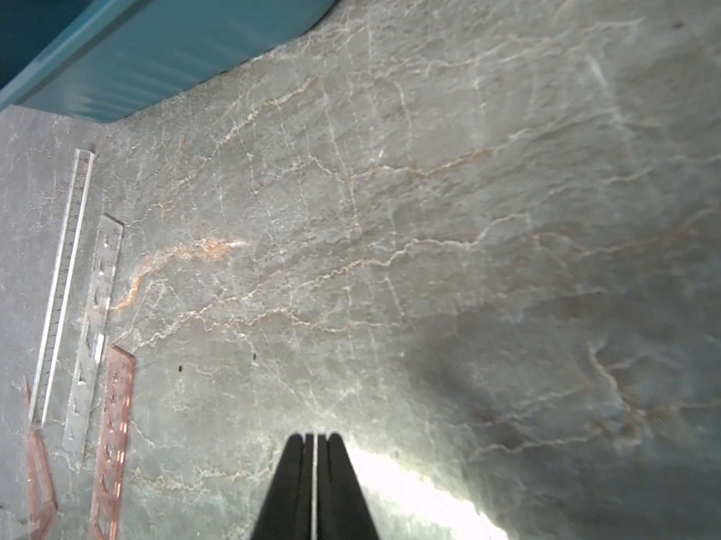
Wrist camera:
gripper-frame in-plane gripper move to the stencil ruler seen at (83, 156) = 7 inches to the left / 1 inch up.
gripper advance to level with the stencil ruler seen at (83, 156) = 9 inches.
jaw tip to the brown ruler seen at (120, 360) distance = 7 inches.
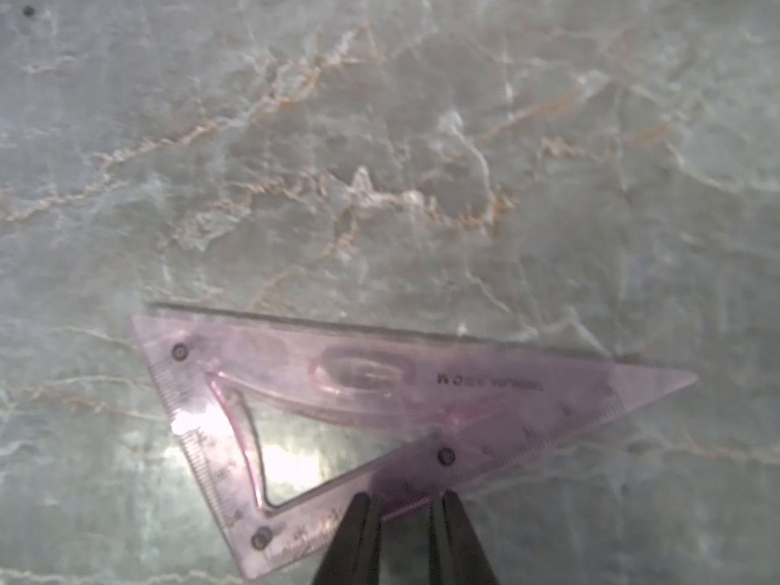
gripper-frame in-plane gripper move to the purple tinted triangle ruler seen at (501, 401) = 1 inch to the right / 1 inch up.
